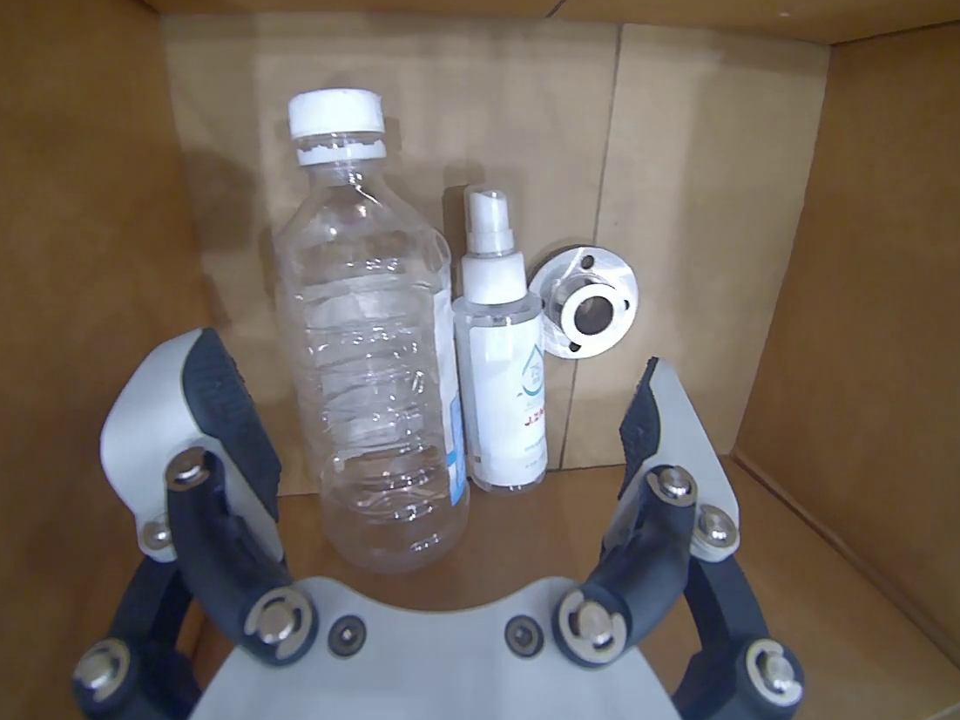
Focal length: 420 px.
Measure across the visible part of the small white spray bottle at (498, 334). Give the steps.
Actual size ≈ 14.3 cm
Edge pixels: (493, 189), (504, 492)
Size in pixels = √((504 − 493)² + (492 − 189)²) = 303 px
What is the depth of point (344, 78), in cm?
16.5
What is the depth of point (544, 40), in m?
0.168
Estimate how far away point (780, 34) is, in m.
0.168
